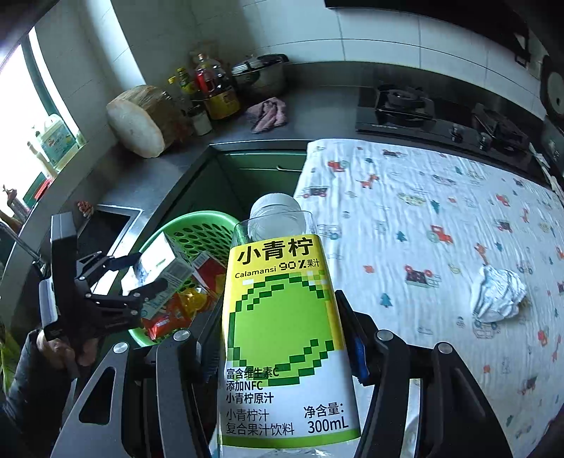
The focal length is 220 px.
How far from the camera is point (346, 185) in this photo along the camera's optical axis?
0.361 metres

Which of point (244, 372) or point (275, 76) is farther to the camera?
point (275, 76)

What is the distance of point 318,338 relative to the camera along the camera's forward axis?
0.077 m

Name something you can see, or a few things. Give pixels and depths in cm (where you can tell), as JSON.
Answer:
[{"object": "yellow-green label", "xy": [282, 317], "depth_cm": 8.5}, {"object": "patterned tablecloth", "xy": [405, 211], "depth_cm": 30.4}, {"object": "basket", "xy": [204, 219], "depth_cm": 38.5}, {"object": "crumpled white paper", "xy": [498, 295]}, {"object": "carton", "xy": [163, 264], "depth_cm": 23.2}, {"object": "stove", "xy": [437, 117], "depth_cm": 48.7}]

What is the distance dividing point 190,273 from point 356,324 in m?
0.218

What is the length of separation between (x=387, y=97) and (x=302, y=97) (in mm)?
332

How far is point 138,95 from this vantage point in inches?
17.70

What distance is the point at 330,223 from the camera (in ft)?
1.062

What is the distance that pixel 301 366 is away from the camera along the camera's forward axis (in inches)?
2.81

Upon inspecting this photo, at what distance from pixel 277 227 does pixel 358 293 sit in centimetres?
18.3

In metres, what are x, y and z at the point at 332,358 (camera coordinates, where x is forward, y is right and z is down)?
(0.072, 0.019, 0.045)

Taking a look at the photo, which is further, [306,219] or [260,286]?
[306,219]

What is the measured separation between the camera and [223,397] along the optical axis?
0.066 m

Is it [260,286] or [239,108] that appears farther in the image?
[239,108]

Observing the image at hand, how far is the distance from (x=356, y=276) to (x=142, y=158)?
2.989 feet

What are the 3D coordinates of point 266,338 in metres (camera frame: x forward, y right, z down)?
(0.081, -0.006, 0.040)

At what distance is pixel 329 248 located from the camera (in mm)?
299

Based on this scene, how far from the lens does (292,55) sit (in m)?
0.684
